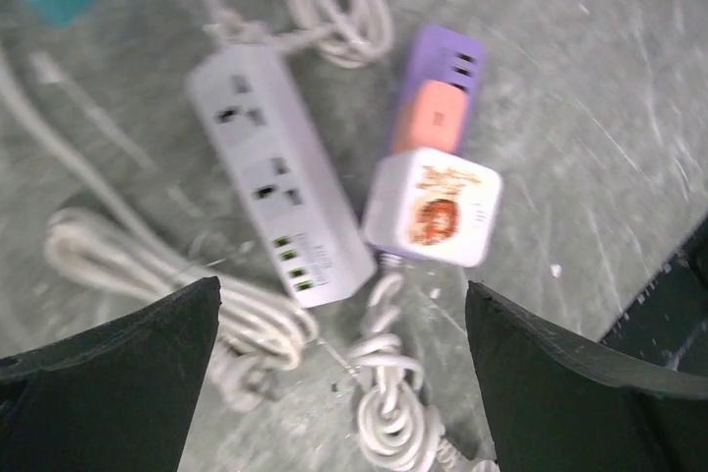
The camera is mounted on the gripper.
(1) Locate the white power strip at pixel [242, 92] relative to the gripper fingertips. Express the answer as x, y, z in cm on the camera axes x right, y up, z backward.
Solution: -6.0, 10.0, -9.1
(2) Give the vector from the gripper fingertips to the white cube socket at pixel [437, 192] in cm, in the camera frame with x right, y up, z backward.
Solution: 4.7, 4.2, -7.3
